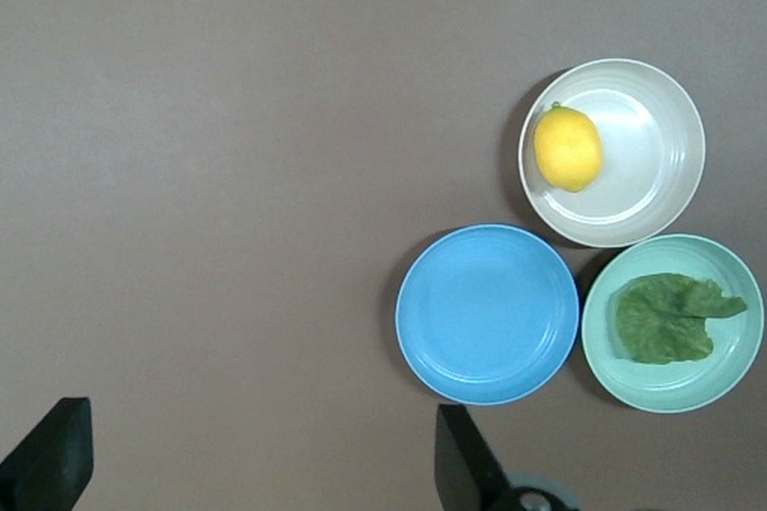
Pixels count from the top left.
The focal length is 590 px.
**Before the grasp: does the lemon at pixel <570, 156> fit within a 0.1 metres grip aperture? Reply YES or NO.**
YES.

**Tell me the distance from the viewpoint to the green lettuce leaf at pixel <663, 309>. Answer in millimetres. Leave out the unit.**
628

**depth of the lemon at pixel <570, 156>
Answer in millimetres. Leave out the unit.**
569

